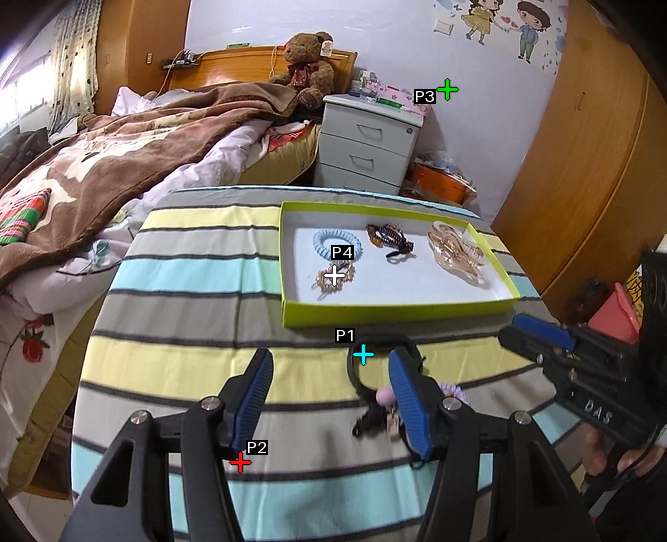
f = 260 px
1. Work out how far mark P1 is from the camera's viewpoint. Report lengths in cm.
20.5 cm
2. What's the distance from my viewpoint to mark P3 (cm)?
93.3 cm
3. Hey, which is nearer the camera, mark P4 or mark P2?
Mark P2
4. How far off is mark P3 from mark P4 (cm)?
136.3 cm
